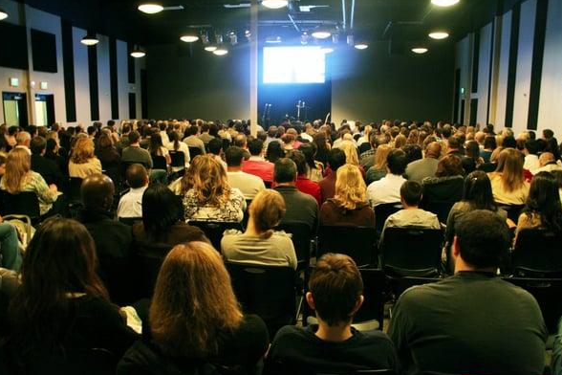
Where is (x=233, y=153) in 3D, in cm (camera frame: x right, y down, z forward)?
(-49, -35, 539)

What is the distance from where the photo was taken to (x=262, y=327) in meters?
2.05

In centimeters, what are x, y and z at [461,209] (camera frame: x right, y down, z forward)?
(137, 16, 394)

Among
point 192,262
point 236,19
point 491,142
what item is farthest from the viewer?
point 236,19

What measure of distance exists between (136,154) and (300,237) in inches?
185

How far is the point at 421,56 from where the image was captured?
68.6 ft

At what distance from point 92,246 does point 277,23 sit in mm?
16629

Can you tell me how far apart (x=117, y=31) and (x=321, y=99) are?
8442 mm

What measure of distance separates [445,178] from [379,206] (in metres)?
0.81

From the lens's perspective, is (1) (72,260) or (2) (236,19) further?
(2) (236,19)

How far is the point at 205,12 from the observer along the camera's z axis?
15.5 m

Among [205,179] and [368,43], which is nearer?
[205,179]

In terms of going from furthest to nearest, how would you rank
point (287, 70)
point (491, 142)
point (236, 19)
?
point (287, 70) → point (236, 19) → point (491, 142)

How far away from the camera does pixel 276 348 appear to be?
1943 millimetres

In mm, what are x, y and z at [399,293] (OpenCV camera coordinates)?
(820, 734, 3588)

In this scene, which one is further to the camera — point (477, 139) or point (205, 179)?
point (477, 139)

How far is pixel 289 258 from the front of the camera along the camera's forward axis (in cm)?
328

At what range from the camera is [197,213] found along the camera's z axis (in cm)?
433

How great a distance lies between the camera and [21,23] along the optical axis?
1211 centimetres

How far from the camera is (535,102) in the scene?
35.8 feet

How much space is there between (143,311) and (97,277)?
1.66 feet

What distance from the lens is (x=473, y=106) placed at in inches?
658

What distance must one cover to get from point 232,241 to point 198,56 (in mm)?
19752
